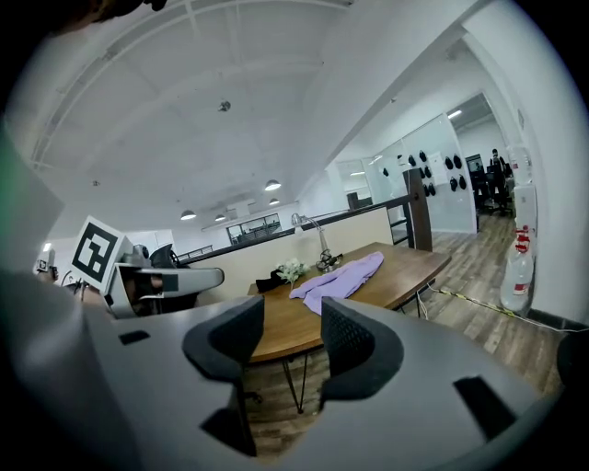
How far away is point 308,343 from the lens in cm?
34.3

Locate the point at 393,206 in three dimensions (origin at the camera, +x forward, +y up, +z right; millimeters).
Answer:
(1125, 215, 928)

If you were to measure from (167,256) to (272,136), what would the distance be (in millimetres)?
3878

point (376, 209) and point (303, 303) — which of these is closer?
point (303, 303)

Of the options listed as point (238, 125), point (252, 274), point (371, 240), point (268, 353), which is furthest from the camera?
point (238, 125)

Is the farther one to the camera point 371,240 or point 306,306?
point 371,240

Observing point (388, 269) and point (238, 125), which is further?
point (238, 125)

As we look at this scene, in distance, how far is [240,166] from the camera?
404.0cm

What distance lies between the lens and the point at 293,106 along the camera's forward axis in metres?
2.451

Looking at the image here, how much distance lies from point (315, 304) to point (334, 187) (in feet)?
11.758

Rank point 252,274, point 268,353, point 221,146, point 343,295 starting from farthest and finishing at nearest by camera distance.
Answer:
point 221,146
point 252,274
point 343,295
point 268,353

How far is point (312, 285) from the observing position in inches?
23.45

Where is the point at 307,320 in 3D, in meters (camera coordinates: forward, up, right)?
(0.440, -0.323, 0.050)

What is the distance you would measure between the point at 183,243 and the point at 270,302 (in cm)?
584.1

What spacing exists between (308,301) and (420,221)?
1.534m

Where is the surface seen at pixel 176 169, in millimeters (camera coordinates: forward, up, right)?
(3035, 1686, -3304)

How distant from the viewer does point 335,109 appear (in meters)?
1.836

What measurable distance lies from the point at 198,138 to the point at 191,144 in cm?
25.7

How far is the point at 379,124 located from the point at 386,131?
0.245m

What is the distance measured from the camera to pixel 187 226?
4.676 m

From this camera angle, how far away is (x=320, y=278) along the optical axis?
2.034ft

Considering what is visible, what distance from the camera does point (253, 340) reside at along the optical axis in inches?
2.95

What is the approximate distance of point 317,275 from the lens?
2.589 ft
